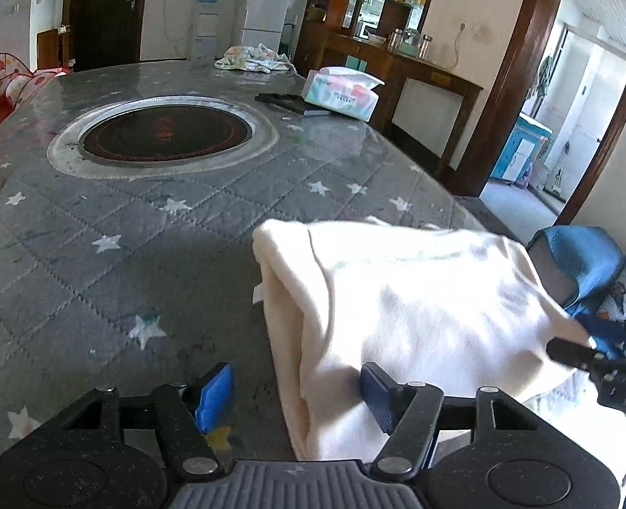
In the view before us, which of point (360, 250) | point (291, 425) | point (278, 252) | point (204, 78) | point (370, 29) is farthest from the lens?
point (370, 29)

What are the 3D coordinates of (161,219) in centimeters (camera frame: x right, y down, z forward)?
(-12.4, -3.1, 25.4)

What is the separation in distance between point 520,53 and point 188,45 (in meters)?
3.664

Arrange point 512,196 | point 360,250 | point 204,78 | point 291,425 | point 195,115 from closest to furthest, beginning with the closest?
1. point 291,425
2. point 360,250
3. point 195,115
4. point 204,78
5. point 512,196

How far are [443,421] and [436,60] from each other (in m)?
2.668

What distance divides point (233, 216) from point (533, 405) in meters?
0.290

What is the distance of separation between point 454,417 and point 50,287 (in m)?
0.245

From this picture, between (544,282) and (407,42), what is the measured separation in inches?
75.58

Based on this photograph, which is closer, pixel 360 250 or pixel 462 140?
pixel 360 250

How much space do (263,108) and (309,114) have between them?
79mm

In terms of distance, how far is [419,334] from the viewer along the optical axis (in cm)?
18.9

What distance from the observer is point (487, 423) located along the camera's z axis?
6.8 centimetres

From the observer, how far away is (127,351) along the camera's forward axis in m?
0.162

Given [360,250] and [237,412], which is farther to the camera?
[360,250]

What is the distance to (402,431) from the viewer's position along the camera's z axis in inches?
2.75

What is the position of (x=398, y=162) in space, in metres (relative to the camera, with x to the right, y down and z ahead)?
(0.124, -0.135, 0.464)

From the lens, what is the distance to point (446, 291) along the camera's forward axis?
0.227 metres

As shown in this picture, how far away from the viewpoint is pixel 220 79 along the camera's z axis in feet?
2.195

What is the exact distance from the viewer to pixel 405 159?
48.3 centimetres

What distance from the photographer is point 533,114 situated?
9.389 feet

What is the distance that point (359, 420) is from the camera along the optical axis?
0.463 feet

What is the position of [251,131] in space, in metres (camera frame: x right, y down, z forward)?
(-0.083, -0.172, 0.438)

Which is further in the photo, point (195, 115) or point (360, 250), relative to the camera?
point (195, 115)
